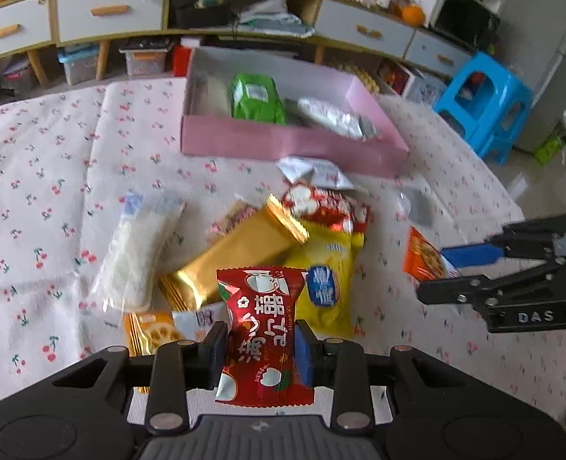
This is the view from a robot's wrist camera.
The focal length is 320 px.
- I want the one farther from the camera, the spot at <428, 64> or the spot at <211, 74>.
= spot at <428, 64>
- Please verify whether the lens is less than 20 cm from the spot at <104, 172>.
= no
- Depth check: which is nearer the camera, the spot at <206, 77> or the spot at <298, 400>?
= spot at <298, 400>
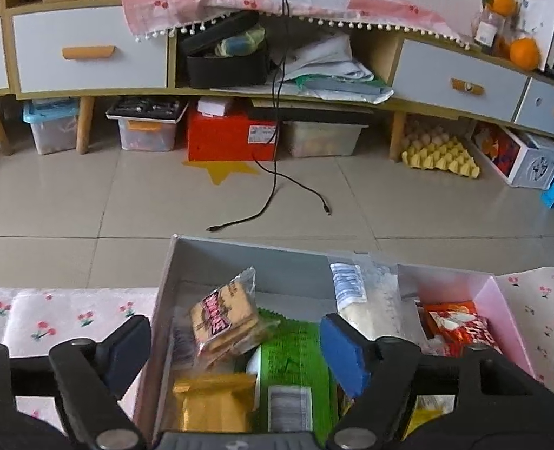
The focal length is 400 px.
- I want the one farther from the camera, the spot at <186, 40> or the spot at <446, 15>.
= spot at <446, 15>
- Please verify whether the lens is less than 8.1 cm from the spot at <303, 390>.
= no
- Depth check: which is nearer the camera, the spot at <80, 290> or the spot at <409, 117>?
= spot at <80, 290>
